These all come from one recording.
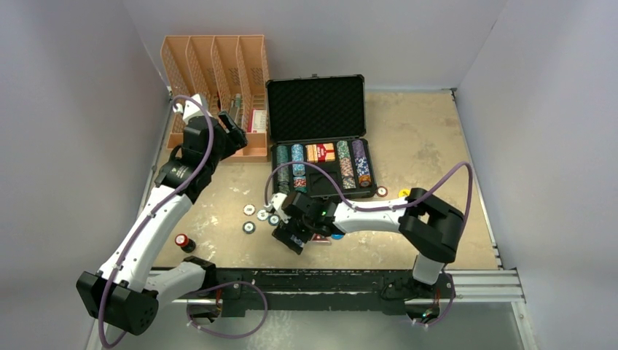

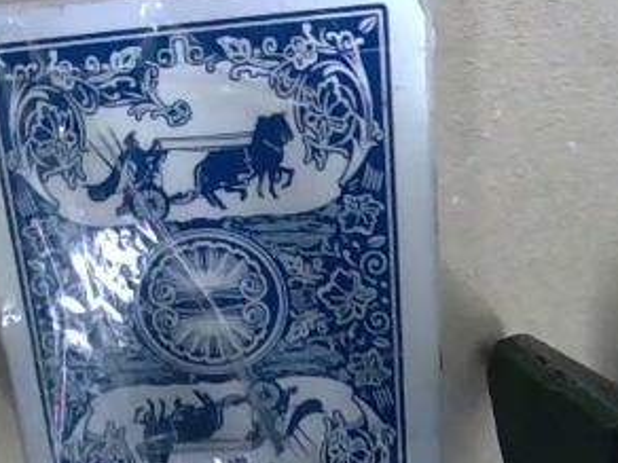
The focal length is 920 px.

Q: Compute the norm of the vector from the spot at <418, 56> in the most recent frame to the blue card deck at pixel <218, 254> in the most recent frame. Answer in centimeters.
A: 3.9 cm
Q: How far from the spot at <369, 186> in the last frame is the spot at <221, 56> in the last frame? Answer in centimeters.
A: 2.7 cm
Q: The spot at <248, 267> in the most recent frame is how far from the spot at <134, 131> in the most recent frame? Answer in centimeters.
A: 2.5 cm
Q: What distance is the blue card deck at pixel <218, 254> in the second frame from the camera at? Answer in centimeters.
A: 13.1 cm
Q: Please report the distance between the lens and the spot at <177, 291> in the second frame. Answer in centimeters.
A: 13.2 cm
